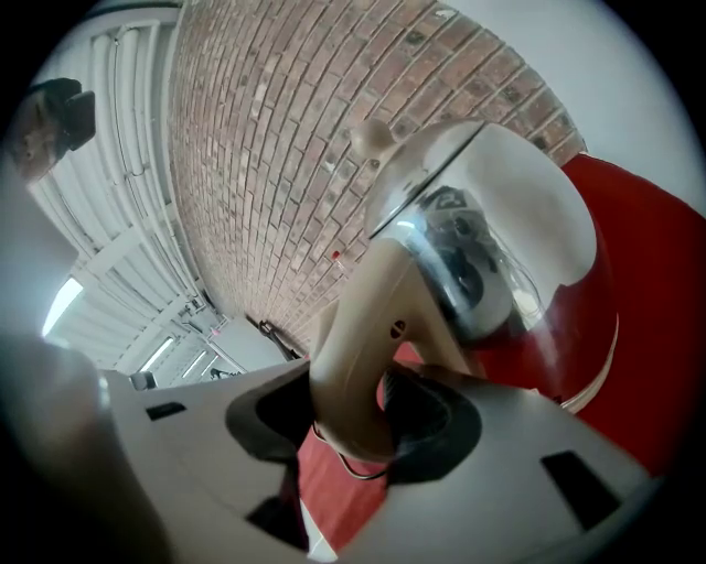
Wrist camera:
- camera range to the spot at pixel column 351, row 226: 0.51 m
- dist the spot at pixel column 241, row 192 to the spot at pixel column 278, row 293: 0.67 m
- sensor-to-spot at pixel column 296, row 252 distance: 0.72 m
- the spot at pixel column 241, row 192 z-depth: 0.61 m
